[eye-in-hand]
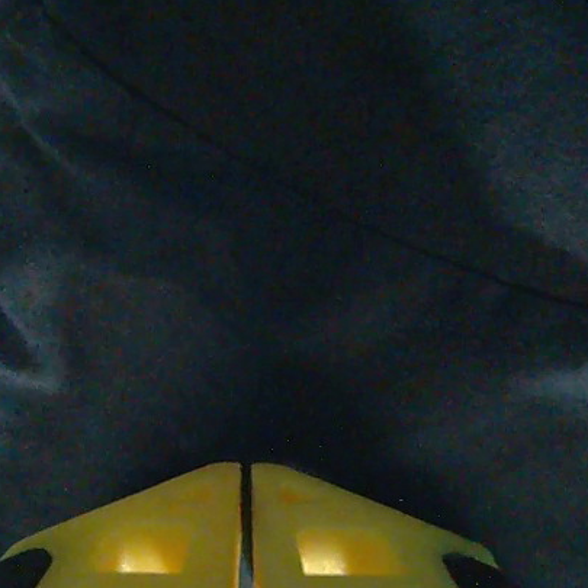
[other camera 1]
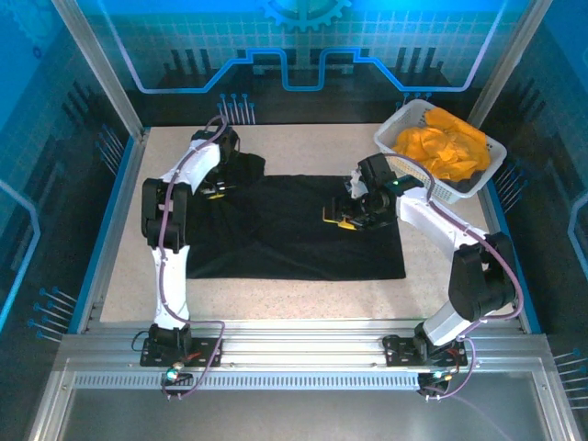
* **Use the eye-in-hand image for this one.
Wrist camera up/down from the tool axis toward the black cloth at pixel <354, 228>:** up
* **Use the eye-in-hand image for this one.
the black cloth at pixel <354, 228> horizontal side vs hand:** right
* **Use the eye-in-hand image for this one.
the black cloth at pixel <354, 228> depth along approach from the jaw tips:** 4.0 cm
